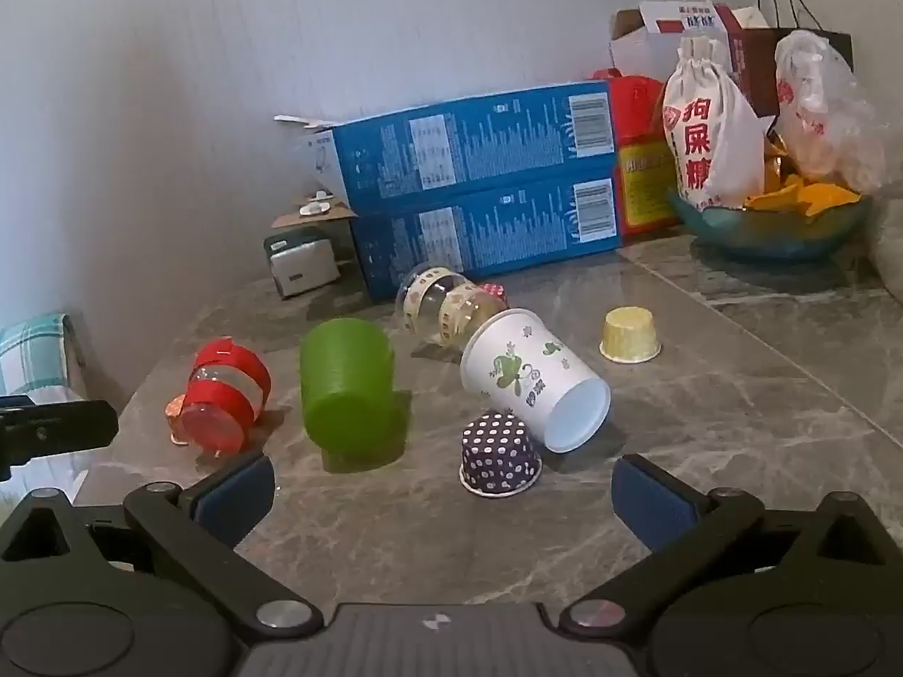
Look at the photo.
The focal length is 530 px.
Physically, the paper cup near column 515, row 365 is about 3.8 in in length.
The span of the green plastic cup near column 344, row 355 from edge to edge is 2.4 in.
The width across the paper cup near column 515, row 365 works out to 2.0 in.
